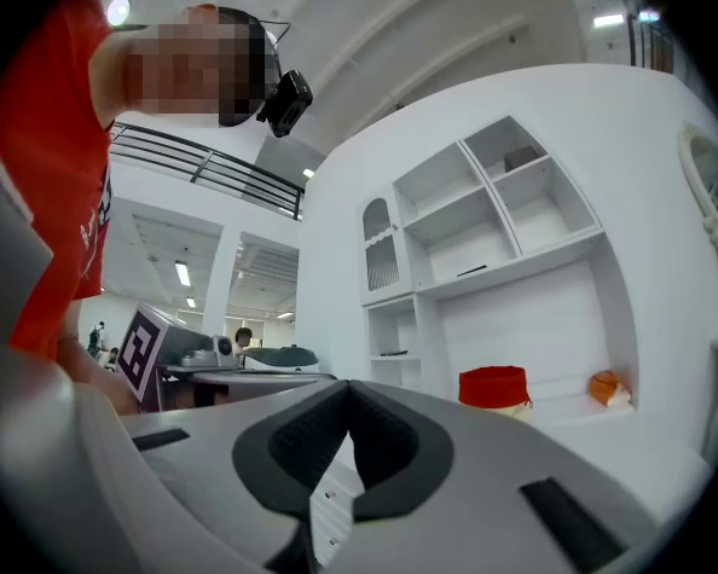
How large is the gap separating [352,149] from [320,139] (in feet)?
6.359

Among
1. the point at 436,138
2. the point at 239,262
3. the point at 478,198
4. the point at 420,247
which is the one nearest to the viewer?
the point at 478,198

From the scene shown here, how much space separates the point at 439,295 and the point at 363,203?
27.01 inches

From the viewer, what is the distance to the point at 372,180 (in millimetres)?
1461

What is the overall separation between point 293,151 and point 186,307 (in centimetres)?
477.1

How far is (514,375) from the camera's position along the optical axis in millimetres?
386

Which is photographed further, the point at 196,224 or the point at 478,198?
the point at 196,224

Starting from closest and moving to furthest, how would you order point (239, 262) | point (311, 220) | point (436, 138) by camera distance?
point (436, 138) → point (311, 220) → point (239, 262)

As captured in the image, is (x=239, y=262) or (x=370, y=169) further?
(x=239, y=262)

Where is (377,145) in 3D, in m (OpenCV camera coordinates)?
(0.192, -1.382, 1.520)

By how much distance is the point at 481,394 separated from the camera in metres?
0.340

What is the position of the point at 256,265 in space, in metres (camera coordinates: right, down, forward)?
(-1.688, -0.360, 2.765)

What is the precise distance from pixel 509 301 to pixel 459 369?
0.356 meters

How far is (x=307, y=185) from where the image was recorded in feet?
8.878

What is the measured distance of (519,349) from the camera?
0.562m

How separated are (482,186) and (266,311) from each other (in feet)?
17.615

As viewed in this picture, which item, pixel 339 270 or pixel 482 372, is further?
pixel 339 270

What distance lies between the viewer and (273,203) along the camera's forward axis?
2332 mm

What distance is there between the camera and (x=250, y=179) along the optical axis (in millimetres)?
2299

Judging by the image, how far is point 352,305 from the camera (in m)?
1.349

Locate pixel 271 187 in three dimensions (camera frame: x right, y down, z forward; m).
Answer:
(-1.389, -1.585, 2.523)

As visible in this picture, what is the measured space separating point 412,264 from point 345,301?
2.553ft

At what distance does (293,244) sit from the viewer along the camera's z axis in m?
2.280
